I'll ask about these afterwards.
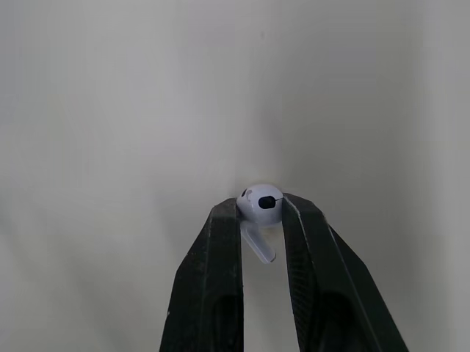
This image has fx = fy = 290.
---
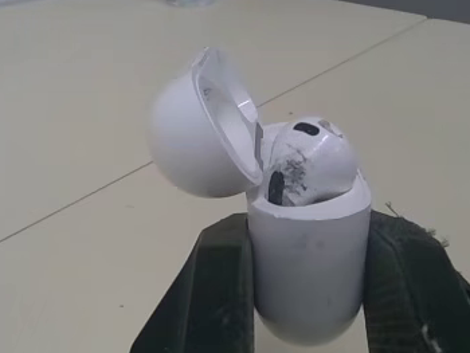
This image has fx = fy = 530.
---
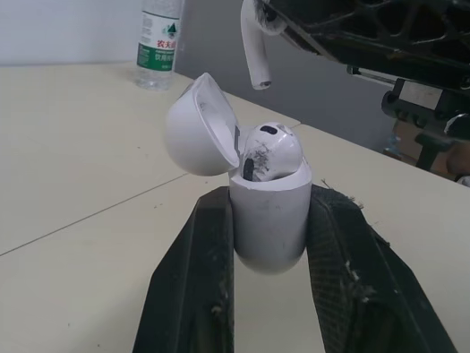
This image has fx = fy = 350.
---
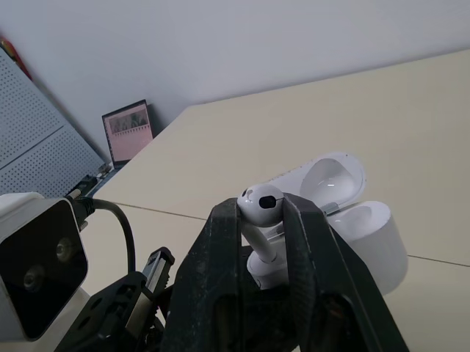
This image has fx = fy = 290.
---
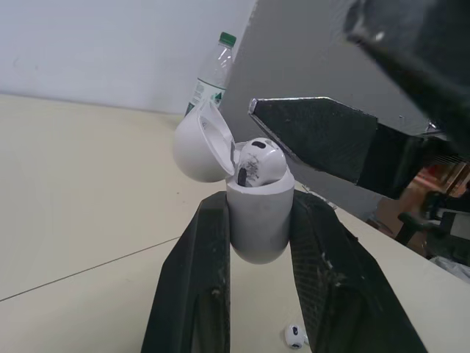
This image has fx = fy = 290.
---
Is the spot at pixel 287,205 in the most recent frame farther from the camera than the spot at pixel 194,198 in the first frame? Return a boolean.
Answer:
false
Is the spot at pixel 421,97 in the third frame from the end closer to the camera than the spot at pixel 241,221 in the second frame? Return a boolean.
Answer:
false
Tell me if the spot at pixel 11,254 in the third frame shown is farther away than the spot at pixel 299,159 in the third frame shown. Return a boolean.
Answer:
true
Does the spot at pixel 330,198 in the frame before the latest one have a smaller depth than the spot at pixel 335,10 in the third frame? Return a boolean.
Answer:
false
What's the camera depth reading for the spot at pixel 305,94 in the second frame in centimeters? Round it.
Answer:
39
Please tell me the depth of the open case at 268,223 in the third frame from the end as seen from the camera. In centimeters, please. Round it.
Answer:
8
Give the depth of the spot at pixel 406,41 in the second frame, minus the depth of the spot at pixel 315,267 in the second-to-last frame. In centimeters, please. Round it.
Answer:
46
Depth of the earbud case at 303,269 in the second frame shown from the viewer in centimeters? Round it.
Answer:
8
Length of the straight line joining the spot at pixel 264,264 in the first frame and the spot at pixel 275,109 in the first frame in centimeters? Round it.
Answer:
5
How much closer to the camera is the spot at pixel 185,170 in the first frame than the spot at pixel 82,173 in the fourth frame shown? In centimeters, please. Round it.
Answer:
125
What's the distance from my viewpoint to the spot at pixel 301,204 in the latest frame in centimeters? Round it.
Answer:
8
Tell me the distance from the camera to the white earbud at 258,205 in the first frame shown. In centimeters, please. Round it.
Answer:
9
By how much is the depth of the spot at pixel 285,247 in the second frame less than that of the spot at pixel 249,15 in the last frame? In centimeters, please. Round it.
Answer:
70
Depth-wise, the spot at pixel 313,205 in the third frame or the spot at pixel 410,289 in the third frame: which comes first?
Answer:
spot at pixel 410,289 in the third frame
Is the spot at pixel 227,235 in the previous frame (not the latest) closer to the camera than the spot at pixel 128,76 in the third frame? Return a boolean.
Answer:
true
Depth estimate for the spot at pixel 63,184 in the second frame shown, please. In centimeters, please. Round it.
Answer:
28
